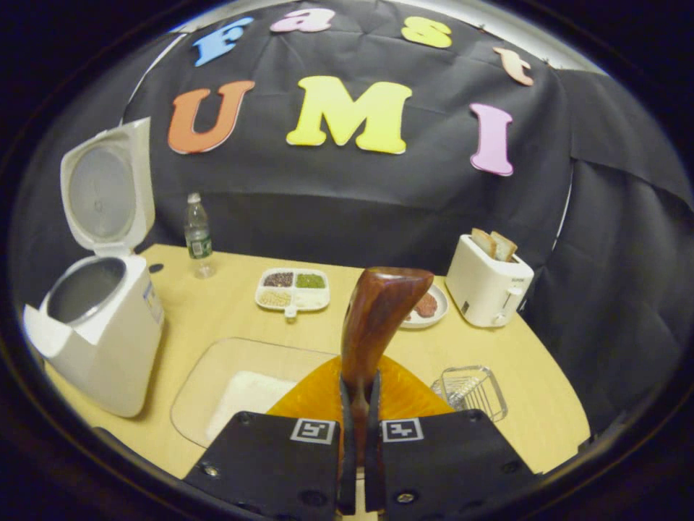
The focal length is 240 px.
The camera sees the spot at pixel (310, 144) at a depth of 60 cm.
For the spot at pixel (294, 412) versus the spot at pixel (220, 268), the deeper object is the spot at pixel (220, 268).
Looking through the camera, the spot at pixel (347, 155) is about 61 cm away.
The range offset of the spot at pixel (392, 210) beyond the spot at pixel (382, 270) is 58 cm.
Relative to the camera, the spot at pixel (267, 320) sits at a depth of 41 cm.
